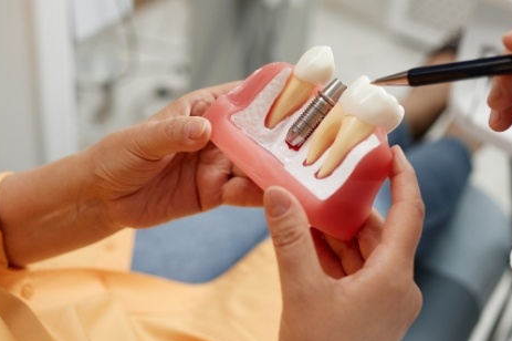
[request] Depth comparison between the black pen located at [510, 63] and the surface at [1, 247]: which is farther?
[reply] The surface at [1, 247].
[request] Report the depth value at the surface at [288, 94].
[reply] 70.2 cm.
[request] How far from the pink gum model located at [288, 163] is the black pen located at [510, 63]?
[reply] 15.6 cm.
